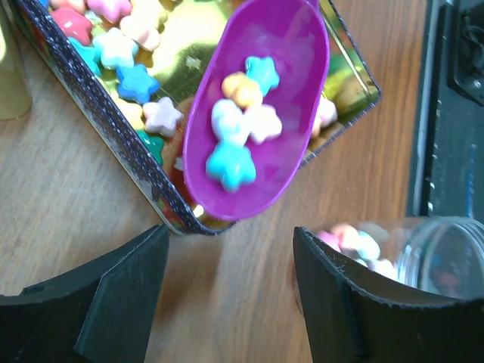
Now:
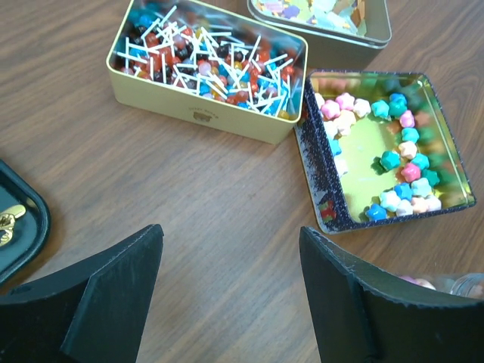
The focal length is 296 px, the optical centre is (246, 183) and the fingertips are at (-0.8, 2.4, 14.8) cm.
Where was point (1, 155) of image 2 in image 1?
out of view
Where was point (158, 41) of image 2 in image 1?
out of view
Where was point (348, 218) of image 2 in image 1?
[201, 229]
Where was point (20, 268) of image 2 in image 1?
out of view
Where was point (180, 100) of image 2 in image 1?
out of view
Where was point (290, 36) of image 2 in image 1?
out of view
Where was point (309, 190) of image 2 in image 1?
[129, 176]
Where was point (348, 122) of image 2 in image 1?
[151, 19]
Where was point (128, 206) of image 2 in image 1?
out of view
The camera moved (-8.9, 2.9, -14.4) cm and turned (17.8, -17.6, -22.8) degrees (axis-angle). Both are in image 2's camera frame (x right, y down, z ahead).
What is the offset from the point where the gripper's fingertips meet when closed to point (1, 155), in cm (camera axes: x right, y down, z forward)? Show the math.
Same point in image 1: out of view, so can't triangulate
Depth by eye ≈ 26.2 cm
Right of the camera ≈ -22.0 cm
Down from the camera ≈ -2.6 cm
Offset = (right, down, depth) − fingertips = (-22.0, -2.6, 26.2) − (-0.8, 2.4, 14.8) = (-21.2, -5.0, 11.4) cm
Between the fingers? no
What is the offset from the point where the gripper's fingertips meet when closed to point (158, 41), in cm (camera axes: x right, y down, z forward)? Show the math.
Same point in image 1: out of view, so can't triangulate
Depth by eye ≈ 31.8 cm
Right of the camera ≈ -9.6 cm
Down from the camera ≈ -15.4 cm
Offset = (right, down, depth) − fingertips = (-9.6, -15.4, 31.8) − (-0.8, 2.4, 14.8) = (-8.8, -17.8, 17.0) cm
Between the fingers? no
